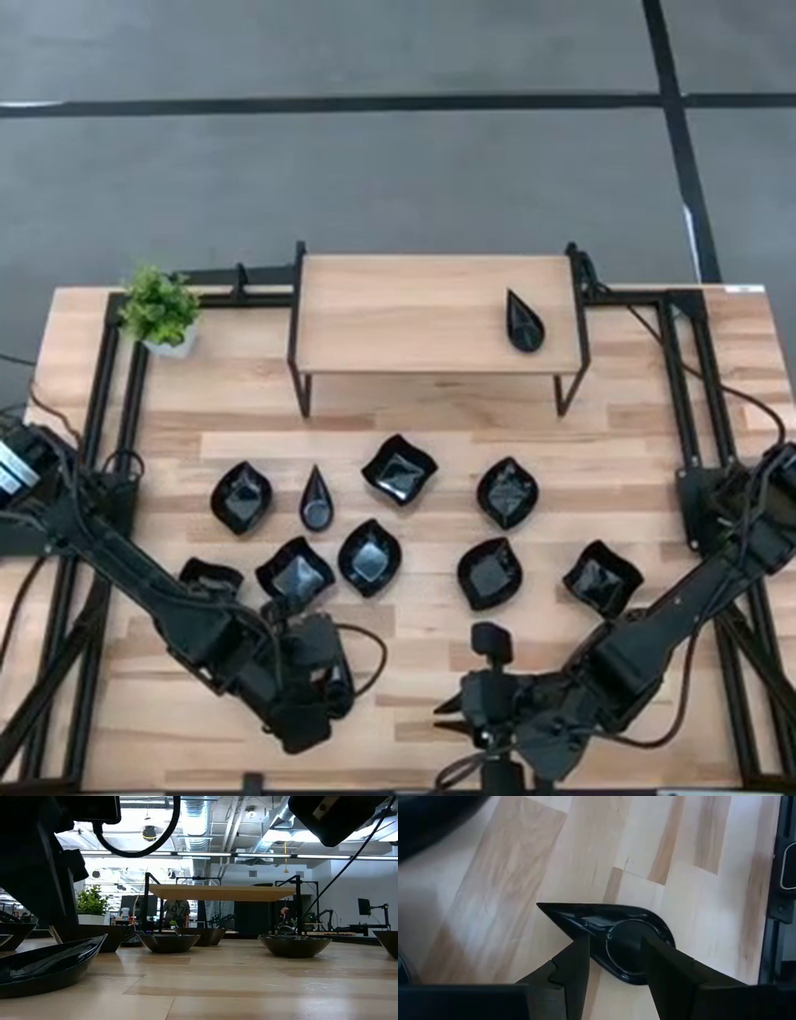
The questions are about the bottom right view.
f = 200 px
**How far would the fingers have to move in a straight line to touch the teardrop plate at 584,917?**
2.7 centimetres.

